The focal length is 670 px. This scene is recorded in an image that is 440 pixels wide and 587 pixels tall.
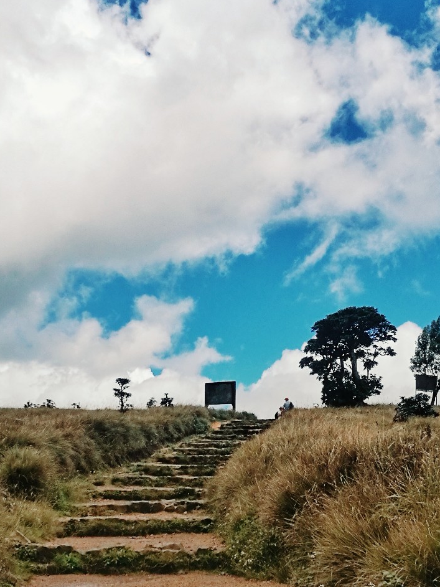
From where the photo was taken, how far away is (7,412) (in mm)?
21101

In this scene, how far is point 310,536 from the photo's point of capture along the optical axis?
7.36 m

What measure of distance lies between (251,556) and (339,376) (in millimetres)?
38630

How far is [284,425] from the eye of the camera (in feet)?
52.3

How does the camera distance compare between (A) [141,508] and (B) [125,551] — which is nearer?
(B) [125,551]

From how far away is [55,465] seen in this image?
12.2 metres

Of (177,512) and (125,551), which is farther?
(177,512)

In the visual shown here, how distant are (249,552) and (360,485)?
1.66 m

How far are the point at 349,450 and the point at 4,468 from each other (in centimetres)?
562

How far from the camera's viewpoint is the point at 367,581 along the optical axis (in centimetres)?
565

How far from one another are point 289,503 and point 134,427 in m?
11.5

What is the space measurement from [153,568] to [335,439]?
10.4ft

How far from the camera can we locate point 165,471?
14.0m

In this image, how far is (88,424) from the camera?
17.2 m

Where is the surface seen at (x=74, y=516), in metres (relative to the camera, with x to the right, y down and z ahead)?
(-2.29, 3.52, 10.04)

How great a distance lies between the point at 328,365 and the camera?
46.8 metres

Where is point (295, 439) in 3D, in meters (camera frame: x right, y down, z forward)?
(1.28, 2.52, 11.12)

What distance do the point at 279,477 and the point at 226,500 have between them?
2.05 meters

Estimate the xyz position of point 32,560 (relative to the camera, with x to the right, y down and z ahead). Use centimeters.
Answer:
(-237, 337, 795)

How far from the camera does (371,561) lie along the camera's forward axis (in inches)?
228
